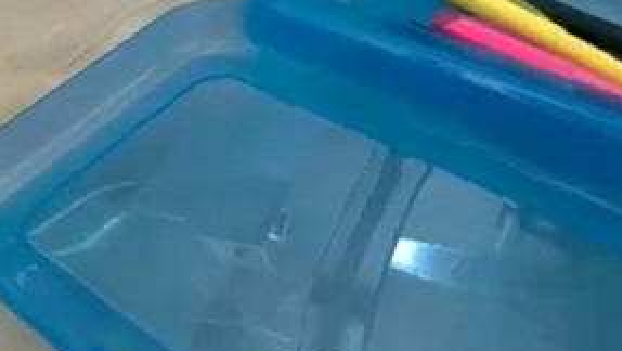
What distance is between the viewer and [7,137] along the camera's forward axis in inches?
9.03

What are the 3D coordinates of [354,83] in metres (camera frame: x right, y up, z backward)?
(0.015, 0.033, -0.264)

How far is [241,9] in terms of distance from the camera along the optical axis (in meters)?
0.282

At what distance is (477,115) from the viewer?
9.36 inches

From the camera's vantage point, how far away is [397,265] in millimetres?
210

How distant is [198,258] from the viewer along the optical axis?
209 millimetres

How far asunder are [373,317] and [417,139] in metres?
0.080

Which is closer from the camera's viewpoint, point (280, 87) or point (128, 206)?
point (128, 206)

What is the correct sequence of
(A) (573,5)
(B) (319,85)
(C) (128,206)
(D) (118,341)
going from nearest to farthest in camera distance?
(D) (118,341)
(C) (128,206)
(B) (319,85)
(A) (573,5)

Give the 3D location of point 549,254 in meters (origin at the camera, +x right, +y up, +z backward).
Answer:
(0.070, -0.024, -0.216)

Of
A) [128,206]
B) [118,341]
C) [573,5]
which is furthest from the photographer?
[573,5]

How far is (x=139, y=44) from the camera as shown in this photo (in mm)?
265

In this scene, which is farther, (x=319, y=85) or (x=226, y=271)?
(x=319, y=85)

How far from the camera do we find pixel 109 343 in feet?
0.596

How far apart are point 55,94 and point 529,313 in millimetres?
169

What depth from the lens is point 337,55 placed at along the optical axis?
26.3cm

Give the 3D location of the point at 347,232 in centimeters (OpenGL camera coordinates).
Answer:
(1.1, -1.8, -22.0)

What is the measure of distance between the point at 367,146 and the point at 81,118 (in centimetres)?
10.2

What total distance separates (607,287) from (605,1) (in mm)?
174

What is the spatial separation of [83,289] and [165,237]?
0.031 meters

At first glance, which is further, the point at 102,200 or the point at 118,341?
the point at 102,200

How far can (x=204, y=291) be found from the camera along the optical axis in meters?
0.199

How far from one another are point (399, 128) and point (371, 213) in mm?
42
